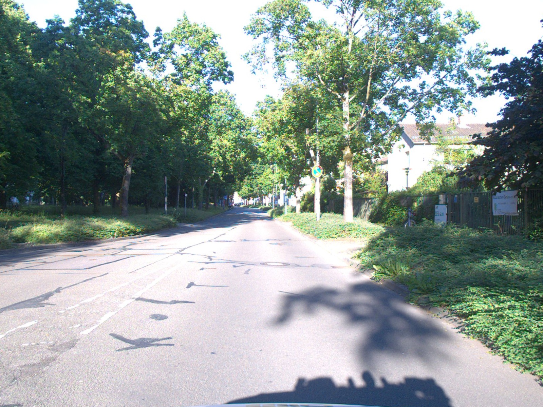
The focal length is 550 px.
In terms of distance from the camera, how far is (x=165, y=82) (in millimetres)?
34760

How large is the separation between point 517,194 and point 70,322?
557 inches

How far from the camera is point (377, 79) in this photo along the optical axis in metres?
24.2

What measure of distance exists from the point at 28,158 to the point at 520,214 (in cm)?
2861

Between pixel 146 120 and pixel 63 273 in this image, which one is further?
pixel 146 120

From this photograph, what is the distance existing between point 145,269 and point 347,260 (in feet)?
19.7

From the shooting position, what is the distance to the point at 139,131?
3094cm

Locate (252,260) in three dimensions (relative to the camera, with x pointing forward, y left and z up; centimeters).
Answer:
(1485, 51, -147)

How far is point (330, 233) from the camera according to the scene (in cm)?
2268

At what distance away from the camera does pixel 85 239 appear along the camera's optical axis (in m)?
22.6

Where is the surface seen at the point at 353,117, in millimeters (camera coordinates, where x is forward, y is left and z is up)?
(25167, -3749, 3739)

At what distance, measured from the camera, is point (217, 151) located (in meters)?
64.3

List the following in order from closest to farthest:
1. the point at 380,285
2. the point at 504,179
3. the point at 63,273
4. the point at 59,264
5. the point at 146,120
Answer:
1. the point at 380,285
2. the point at 63,273
3. the point at 59,264
4. the point at 504,179
5. the point at 146,120

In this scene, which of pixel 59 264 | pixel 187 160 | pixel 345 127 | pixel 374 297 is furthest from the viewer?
pixel 187 160

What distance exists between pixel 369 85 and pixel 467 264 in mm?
17126

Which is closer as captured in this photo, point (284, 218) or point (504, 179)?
point (504, 179)

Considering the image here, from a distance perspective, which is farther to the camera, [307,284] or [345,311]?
[307,284]

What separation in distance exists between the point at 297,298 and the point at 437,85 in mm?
18565

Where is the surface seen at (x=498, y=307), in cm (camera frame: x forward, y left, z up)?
(617, -253, -111)

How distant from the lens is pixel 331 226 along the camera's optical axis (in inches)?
915

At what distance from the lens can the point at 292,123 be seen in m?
38.7

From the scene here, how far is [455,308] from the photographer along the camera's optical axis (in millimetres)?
7617

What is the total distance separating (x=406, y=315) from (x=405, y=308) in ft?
1.68
